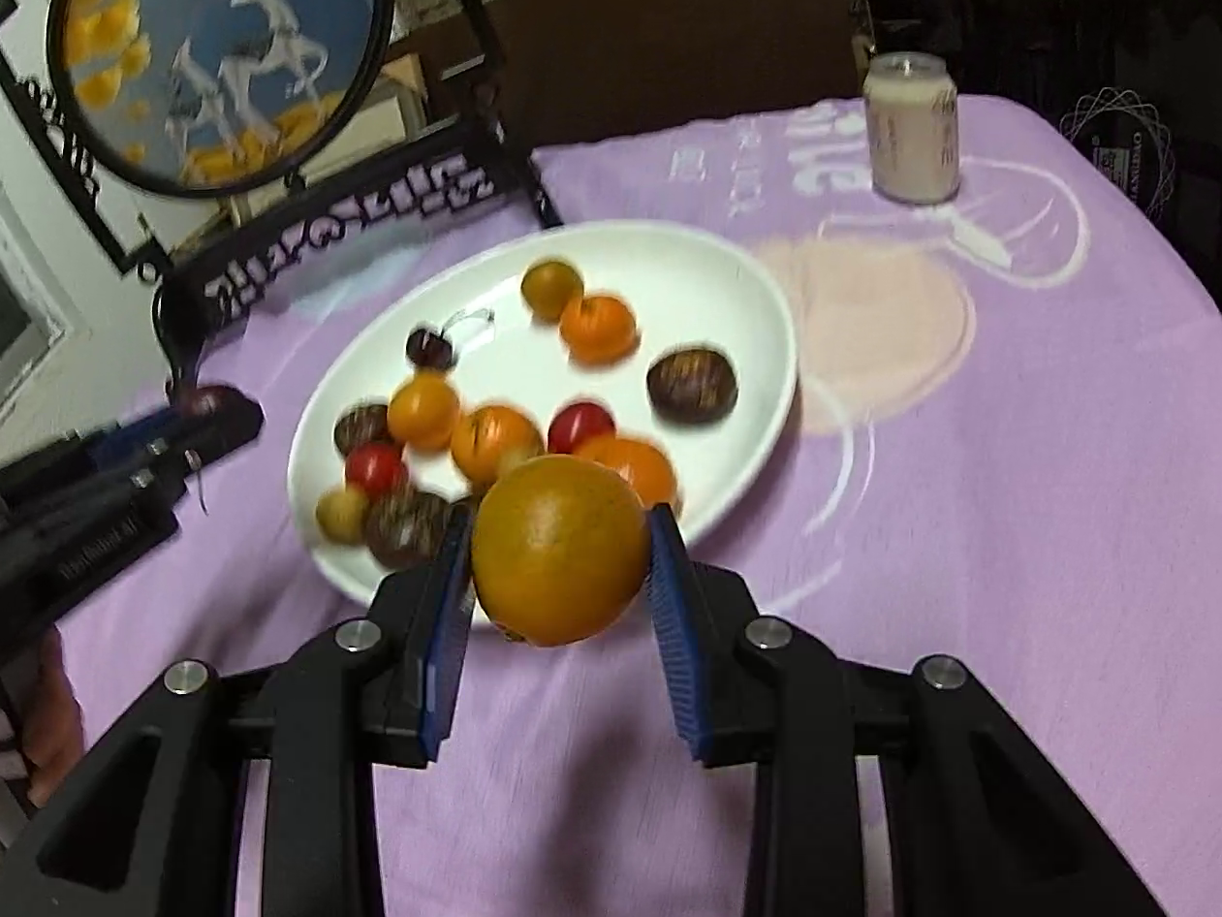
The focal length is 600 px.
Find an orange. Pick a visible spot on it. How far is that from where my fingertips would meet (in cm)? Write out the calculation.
Where the fingertips would meet: pixel (571, 535), depth ≈ 12.9 cm
Orange: pixel (560, 536), depth ≈ 9.9 cm
Forward = object depth − fingertip depth = 9.9 − 12.9 = -3.0 cm
Right of the fingertips ≈ -0.2 cm
Down from the fingertips ≈ -0.8 cm
Total distance = √(forward² + right² + down²) = √((-3.0)² + (-0.2)² + (-0.8)²) = 3.1 cm
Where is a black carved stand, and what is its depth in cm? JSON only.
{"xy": [457, 165], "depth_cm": 48.2}
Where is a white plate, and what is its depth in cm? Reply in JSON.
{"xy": [689, 287], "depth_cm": 31.5}
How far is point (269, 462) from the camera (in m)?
0.35
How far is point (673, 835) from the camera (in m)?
0.14
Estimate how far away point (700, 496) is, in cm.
22.4
